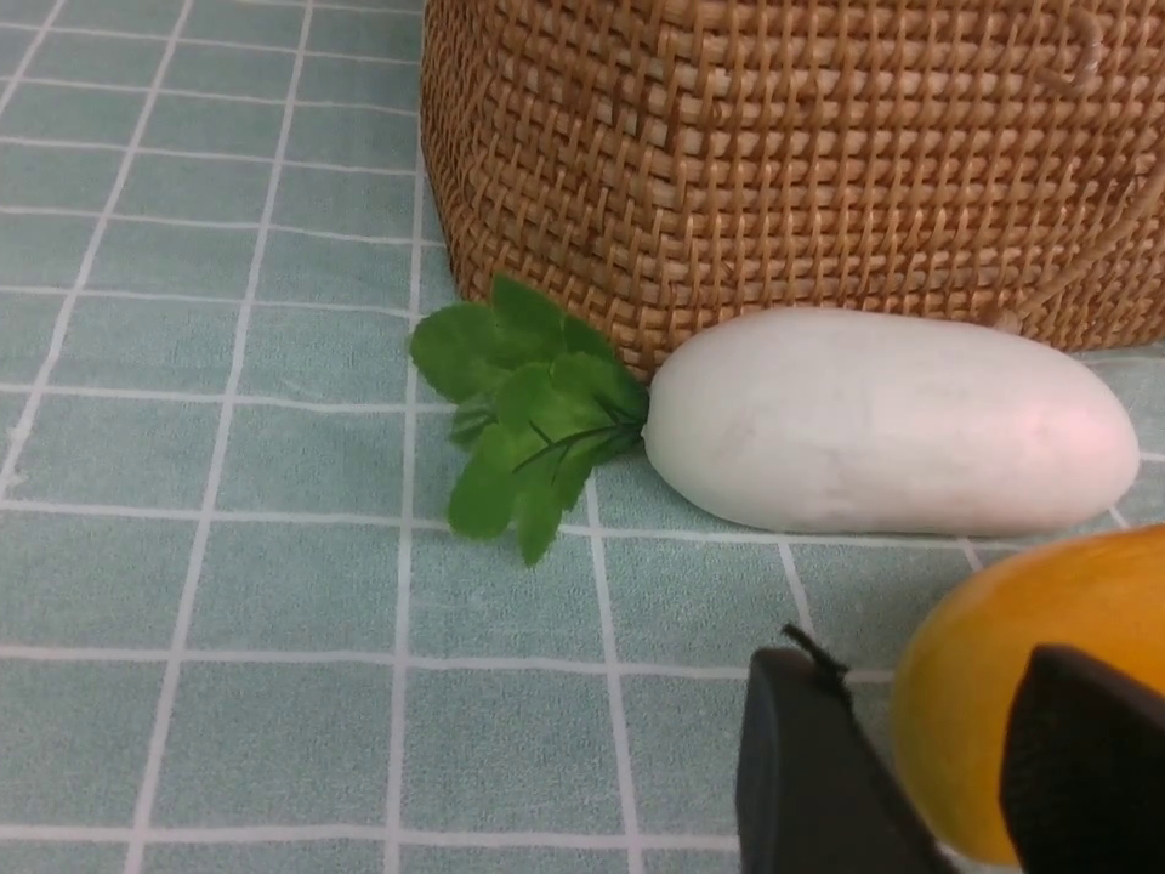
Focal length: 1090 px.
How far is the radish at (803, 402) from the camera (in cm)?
26.7
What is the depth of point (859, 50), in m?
0.25
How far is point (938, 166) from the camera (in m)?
0.28
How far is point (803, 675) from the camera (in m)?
0.10
